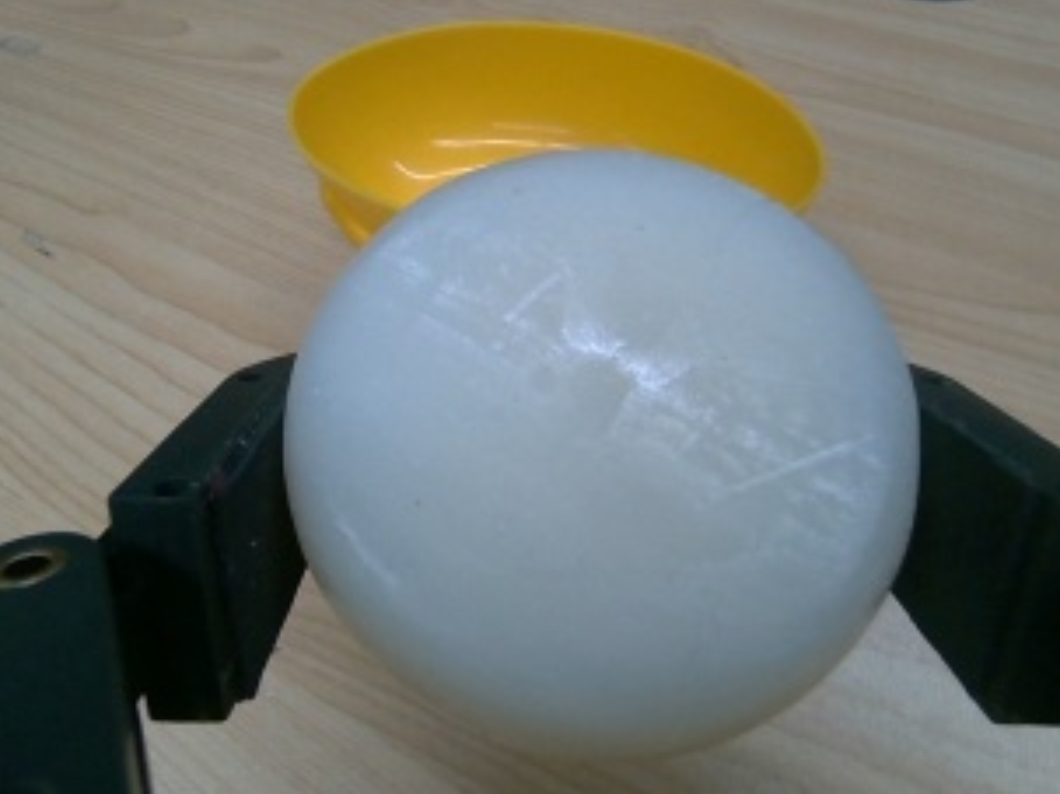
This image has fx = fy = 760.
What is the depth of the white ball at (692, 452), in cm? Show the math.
Actual size ≈ 6.2 cm
Edges: (288, 452), (914, 452)
Apparent size = 914 − 288 = 626 px
Distance = focal length × actual size / apparent size = 760 × 6.2 / 626 = 7.5 cm
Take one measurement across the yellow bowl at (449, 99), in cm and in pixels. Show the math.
Actual size ≈ 11.6 cm
Edges: (300, 142), (788, 103)
Apparent size = √((788 − 300)² + (142 − 103)²) = 490 px
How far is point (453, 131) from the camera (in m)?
0.213
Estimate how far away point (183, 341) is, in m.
0.221
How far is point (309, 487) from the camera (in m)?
0.075
